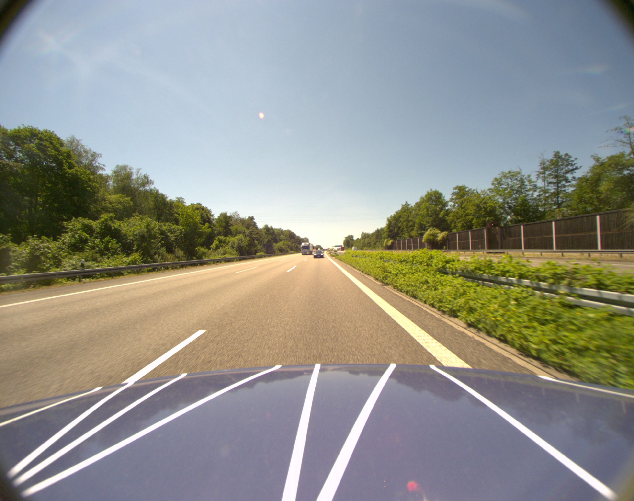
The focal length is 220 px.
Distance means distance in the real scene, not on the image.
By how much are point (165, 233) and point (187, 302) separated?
22909mm

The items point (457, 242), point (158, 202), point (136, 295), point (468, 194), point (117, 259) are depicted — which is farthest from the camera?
point (158, 202)

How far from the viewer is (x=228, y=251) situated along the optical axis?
41167mm

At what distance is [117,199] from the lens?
3977 centimetres

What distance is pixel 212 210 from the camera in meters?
75.5

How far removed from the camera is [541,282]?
4365 millimetres

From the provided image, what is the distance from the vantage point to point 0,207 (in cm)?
2469

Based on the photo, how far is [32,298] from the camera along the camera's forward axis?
8907 mm

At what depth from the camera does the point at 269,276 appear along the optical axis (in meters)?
14.5

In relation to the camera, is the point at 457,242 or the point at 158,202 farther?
the point at 158,202

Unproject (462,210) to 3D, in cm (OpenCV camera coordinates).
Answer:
(2707, -788, 4180)

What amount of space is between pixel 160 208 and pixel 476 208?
68038 mm

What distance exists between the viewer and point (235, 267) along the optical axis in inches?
902

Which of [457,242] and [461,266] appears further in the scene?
[457,242]

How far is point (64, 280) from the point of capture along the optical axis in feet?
45.2

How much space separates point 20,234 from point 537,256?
59.9m

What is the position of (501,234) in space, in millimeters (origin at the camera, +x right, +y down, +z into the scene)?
(25451, -2592, 30903)

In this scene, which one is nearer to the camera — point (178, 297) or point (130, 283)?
point (178, 297)

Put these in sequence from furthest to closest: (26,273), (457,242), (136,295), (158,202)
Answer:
(158,202), (457,242), (26,273), (136,295)

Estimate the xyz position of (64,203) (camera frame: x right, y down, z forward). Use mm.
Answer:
(-34717, -6756, 30411)

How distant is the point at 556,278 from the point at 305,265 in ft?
66.1

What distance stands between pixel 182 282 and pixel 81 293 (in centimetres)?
387

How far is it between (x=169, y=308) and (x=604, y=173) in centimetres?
3602
